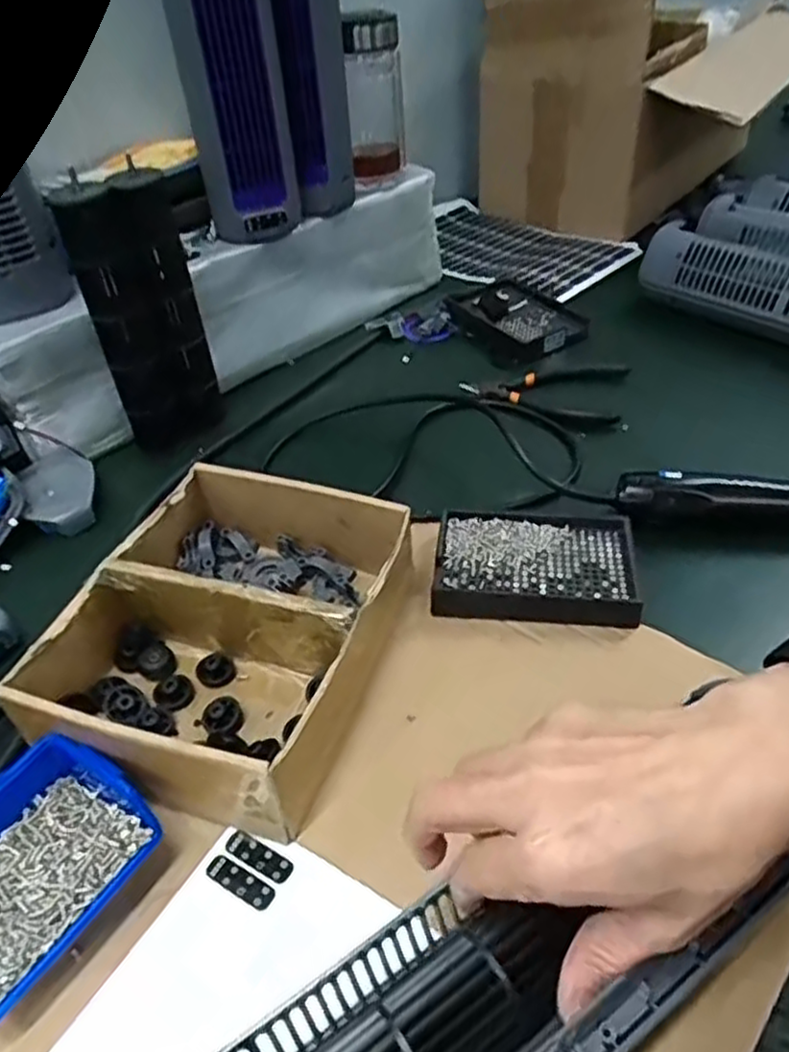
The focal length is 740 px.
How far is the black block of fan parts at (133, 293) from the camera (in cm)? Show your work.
Opposite edges: (72, 179), (171, 445)
Actual size: about 23.1 cm
Size in the image = sqrt((171 - 72)^2 + (445 - 179)^2) = 284 px
Depth = focal length * actual size / size in the image = 740 * 23.1 / 284 = 60.2 cm
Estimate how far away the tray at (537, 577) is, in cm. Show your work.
Opposite edges: (434, 561), (635, 573)
Actual size: about 14.0 cm
Size in the image = sqrt((635 - 434)^2 + (573 - 561)^2) = 201 px
Depth = focal length * actual size / size in the image = 740 * 14.0 / 201 = 51.5 cm
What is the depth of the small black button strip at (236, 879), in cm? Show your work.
Opposite edges: (210, 862), (271, 902)
Actual size: about 3.7 cm
Size in the image = sqrt((271 - 210)^2 + (902 - 862)^2) = 73 px
Depth = focal length * actual size / size in the image = 740 * 3.7 / 73 = 37.5 cm
